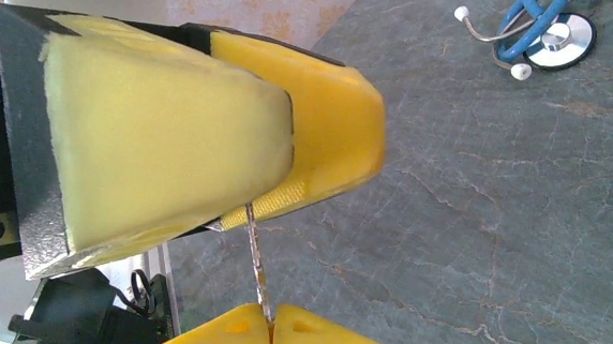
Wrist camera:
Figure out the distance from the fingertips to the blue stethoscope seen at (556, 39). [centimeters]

around 32.1 centimeters

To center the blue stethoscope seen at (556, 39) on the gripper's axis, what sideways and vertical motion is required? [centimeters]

right by 20.5 centimeters, up by 2.5 centimeters

